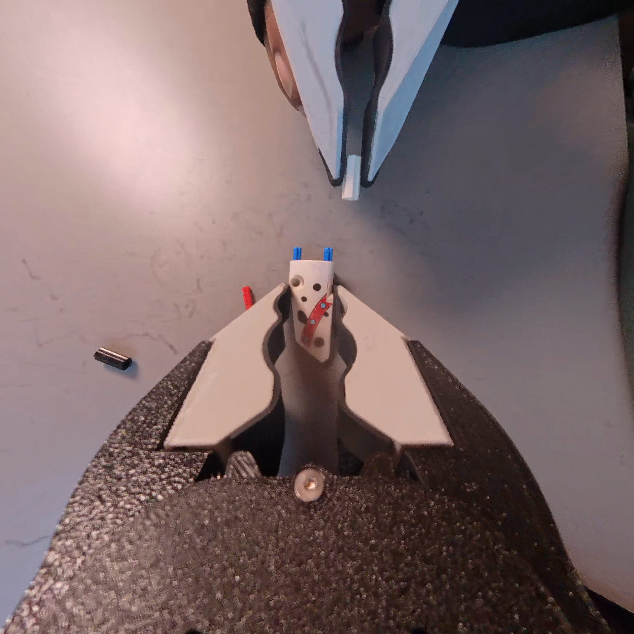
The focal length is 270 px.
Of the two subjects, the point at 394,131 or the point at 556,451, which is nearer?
the point at 394,131

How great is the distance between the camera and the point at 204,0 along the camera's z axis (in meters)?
0.19

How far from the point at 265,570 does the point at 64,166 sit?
0.764 ft

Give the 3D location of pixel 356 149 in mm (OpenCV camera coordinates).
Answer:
(26, -108, 172)

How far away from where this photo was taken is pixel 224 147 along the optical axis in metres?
0.17

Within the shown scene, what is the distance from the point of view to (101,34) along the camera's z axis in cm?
18.1

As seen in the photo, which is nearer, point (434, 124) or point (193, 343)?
point (193, 343)

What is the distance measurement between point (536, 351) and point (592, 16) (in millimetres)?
244

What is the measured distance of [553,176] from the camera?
0.17 m

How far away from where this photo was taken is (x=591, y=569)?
0.13 m

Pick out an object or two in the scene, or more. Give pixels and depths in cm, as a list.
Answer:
- red pin [246,295]: 14.9 cm
- white panel [313,310]: 14.4 cm
- table [137,137]: 16.9 cm

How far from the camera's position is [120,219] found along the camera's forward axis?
6.28 inches

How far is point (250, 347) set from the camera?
0.305 ft

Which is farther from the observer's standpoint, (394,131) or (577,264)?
(577,264)

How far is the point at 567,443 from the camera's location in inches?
5.64

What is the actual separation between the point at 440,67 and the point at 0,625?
15.57 inches

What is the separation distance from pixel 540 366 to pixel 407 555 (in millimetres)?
155

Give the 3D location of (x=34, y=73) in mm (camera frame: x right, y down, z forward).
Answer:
(-186, -160, 175)
